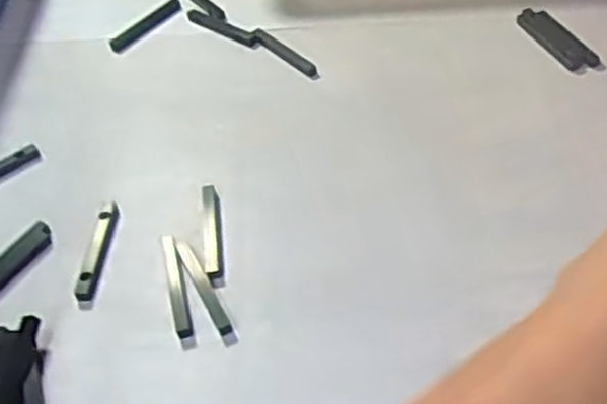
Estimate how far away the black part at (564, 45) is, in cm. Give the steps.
Edge pixels: (522, 10), (593, 69)
Actual span ≈ 7.4 cm
Span in pixels = √((593 - 522)² + (69 - 10)²) = 92 px
Focal length ≈ 800 px
Depth = focal length · actual span / span in pixels = 800 · 7.4 / 92 = 64.3 cm
